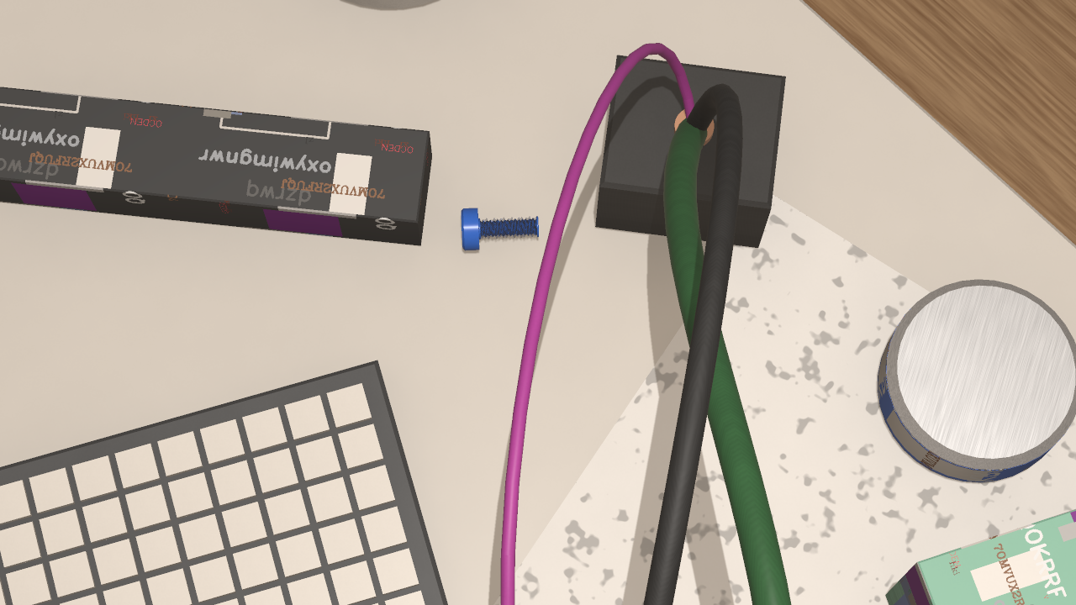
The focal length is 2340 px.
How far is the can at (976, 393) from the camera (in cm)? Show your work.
True span ≈ 8.8 cm
Endpoints: (976, 279), (976, 481)
Span in the image = 481 - 279 = 202 px
Depth = focal length * true span / span in the image = 2340 * 8.8 / 202 = 101.9 cm
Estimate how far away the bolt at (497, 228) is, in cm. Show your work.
True span ≈ 3.5 cm
Endpoints: (461, 228), (538, 228)
Span in the image = 538 - 461 = 77 px
Depth = focal length * true span / span in the image = 2340 * 3.5 / 77 = 106.4 cm
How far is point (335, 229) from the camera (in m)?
1.048
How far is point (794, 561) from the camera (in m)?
1.020
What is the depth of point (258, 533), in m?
1.005
